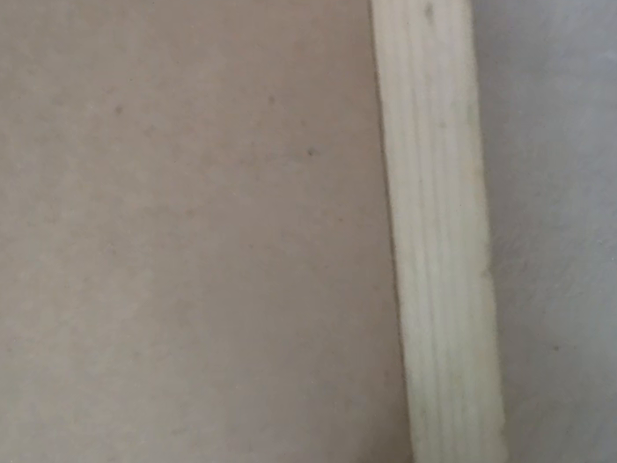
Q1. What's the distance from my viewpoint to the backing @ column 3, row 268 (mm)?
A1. ~119 millimetres

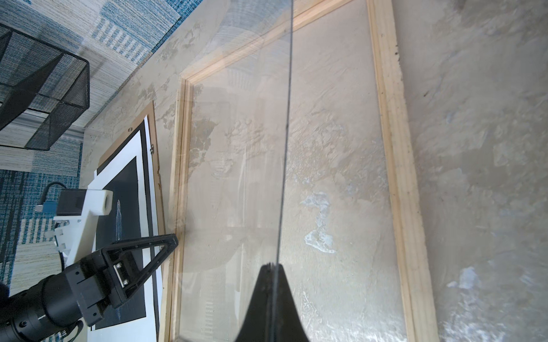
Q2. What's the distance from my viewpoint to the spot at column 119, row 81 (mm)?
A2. ~577 millimetres

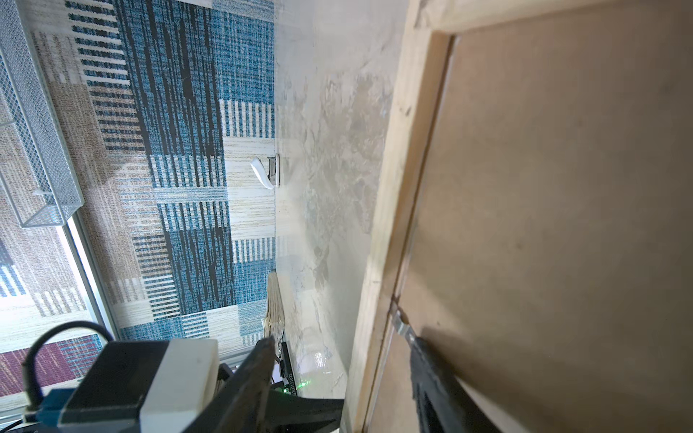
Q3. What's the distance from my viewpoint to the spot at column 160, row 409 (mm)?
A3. ~99 millimetres

